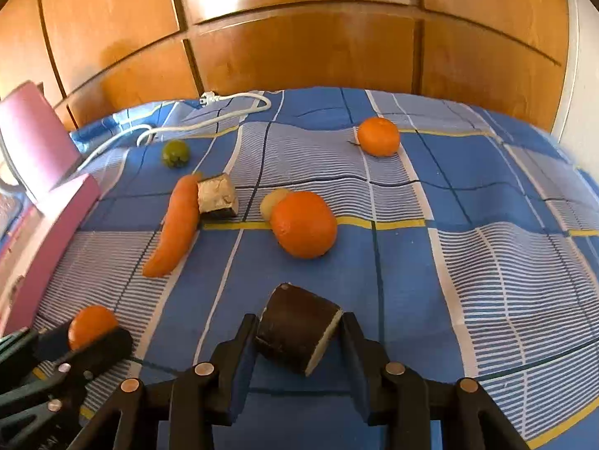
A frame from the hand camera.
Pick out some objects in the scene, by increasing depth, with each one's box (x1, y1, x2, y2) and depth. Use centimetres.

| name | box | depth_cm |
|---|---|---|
| orange fruit | [270, 192, 337, 259] | 13.6 |
| orange carrot | [143, 175, 200, 277] | 16.5 |
| beige round object | [260, 188, 292, 223] | 16.6 |
| orange fruit | [357, 117, 400, 157] | 20.3 |
| green round fruit | [162, 139, 190, 168] | 23.8 |
| white power cord | [136, 92, 272, 146] | 37.6 |

